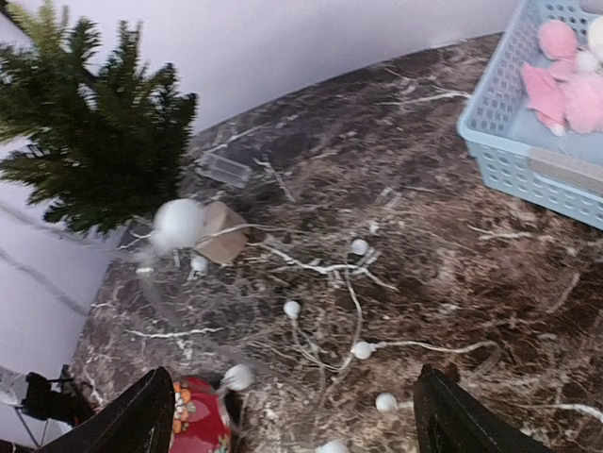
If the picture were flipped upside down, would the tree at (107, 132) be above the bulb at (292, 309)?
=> no
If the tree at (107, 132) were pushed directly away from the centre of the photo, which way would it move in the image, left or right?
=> left
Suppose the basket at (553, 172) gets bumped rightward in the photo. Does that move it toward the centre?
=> no
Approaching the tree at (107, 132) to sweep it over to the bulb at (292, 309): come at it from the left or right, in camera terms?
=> left
